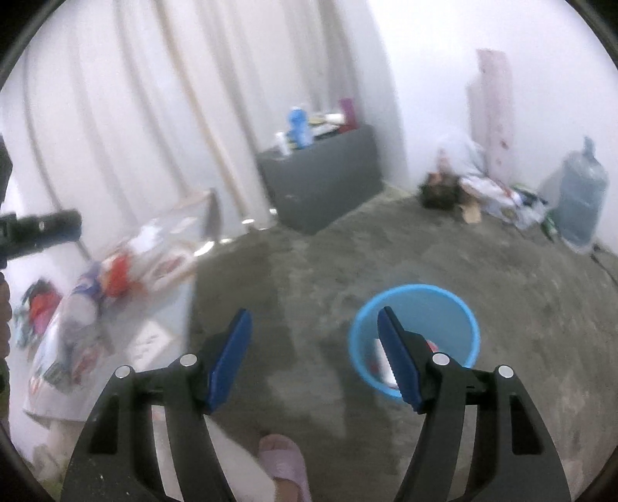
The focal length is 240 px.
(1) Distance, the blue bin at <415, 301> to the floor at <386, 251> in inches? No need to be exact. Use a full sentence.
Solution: The estimated distance from the floor at <386, 251> to the blue bin at <415, 301> is 17 inches.
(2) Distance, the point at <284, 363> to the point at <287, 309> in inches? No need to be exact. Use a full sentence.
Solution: The estimated distance from the point at <287, 309> to the point at <284, 363> is 8 inches.
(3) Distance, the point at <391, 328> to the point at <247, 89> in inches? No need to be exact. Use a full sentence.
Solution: The estimated distance from the point at <247, 89> to the point at <391, 328> is 48 inches.
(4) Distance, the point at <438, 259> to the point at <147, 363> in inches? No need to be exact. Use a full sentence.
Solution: The estimated distance from the point at <147, 363> to the point at <438, 259> is 34 inches.
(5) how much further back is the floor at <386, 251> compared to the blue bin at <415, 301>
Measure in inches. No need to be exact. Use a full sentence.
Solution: The difference in camera distance, the floor at <386, 251> minus the blue bin at <415, 301>, is 16 inches.
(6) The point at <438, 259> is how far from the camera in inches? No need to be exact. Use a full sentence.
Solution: The distance from the camera to the point at <438, 259> is 31 inches.
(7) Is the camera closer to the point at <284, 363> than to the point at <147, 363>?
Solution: no
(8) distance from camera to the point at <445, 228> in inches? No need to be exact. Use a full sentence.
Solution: The point at <445, 228> lies at roughly 35 inches from the camera.
